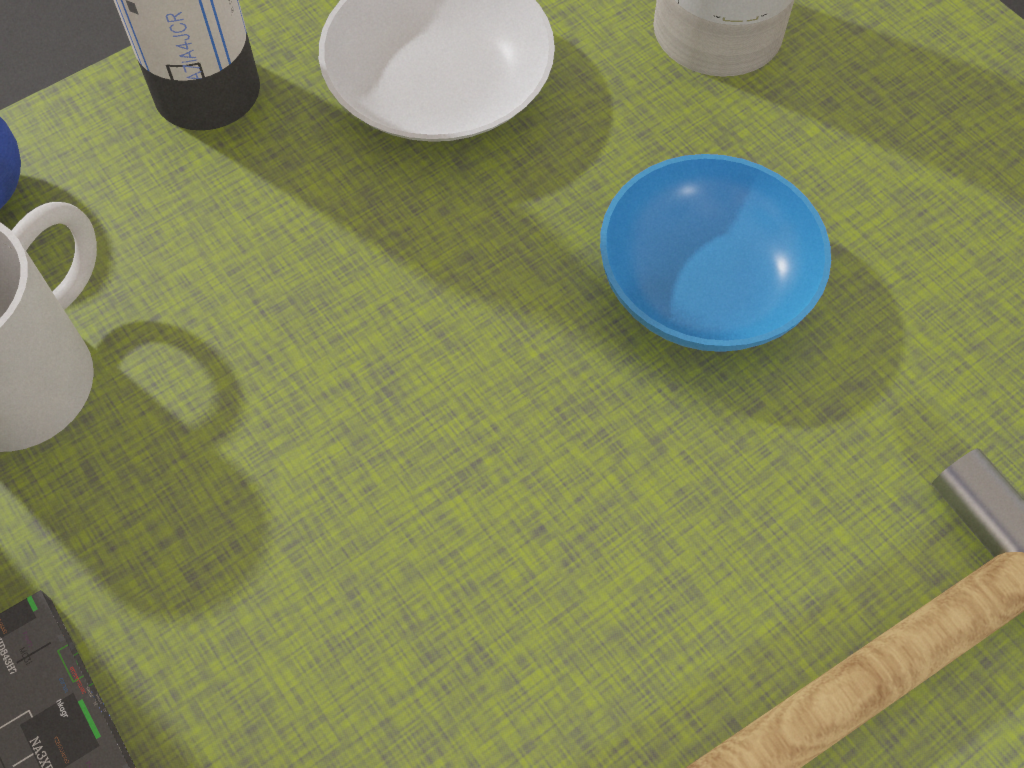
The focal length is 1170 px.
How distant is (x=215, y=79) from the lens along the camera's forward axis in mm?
618

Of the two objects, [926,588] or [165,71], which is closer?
[926,588]

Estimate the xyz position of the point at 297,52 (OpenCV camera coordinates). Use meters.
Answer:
(-0.123, -0.191, 0.674)

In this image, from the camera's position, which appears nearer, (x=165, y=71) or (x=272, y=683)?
(x=272, y=683)

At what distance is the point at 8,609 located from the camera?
508 millimetres

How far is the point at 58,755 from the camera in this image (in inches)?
18.85

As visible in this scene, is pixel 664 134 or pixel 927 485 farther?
pixel 664 134

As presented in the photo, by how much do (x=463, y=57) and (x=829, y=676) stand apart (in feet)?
1.282

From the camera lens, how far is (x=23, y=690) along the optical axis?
49.1 centimetres

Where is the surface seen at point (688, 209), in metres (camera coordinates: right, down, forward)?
(0.092, -0.091, 0.613)

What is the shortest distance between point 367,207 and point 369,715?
266 millimetres

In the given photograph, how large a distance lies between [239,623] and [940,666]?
0.303 metres

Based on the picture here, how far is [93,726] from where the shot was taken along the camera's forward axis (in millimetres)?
484

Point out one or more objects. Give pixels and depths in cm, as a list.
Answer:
- mug (41,332): 51.4 cm

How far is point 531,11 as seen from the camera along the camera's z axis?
65.6 centimetres

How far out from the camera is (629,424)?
1.855 feet

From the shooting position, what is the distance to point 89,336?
587 mm

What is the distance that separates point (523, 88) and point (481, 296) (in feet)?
0.421
